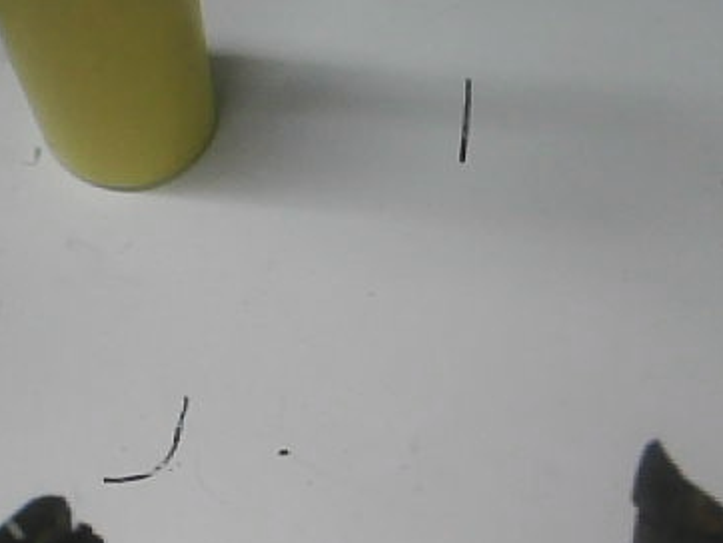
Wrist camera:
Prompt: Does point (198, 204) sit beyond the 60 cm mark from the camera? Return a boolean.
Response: False

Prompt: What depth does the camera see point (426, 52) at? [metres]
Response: Around 0.385 m

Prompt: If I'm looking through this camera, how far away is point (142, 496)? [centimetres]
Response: Around 30.2 cm

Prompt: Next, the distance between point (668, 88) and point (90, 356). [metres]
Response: Around 0.236 m

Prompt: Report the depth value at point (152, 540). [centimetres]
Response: Around 29.6 cm

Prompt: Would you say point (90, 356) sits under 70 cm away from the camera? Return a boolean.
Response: True

